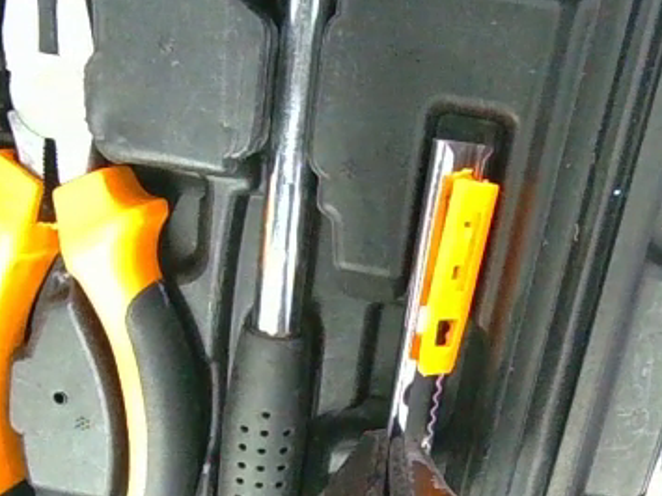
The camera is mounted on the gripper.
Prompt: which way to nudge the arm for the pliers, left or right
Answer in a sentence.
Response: The answer is left.

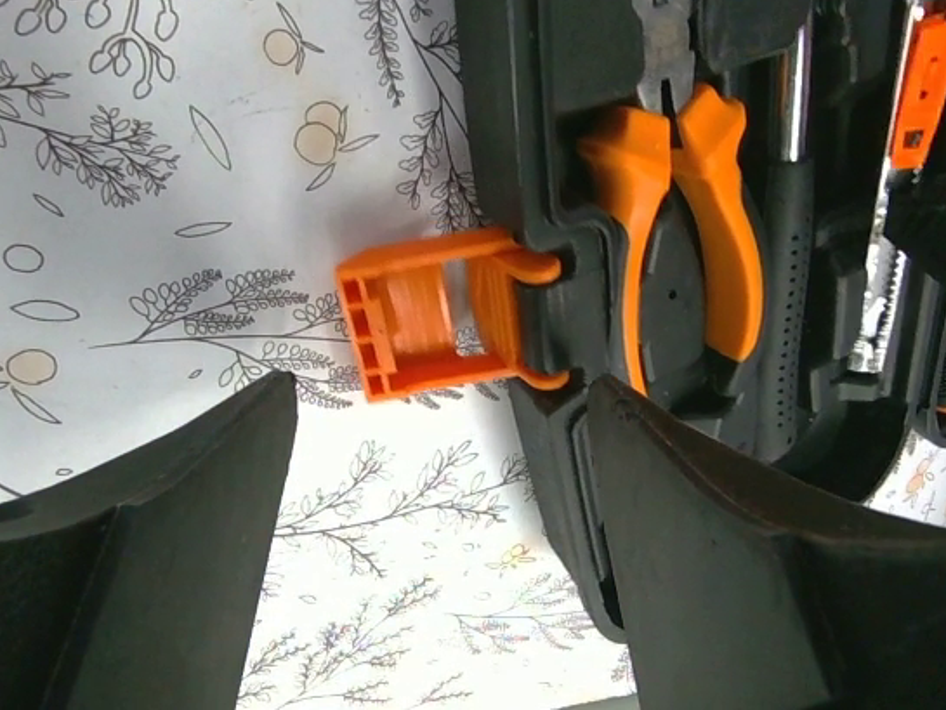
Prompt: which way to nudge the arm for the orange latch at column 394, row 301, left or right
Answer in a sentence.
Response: The answer is left.

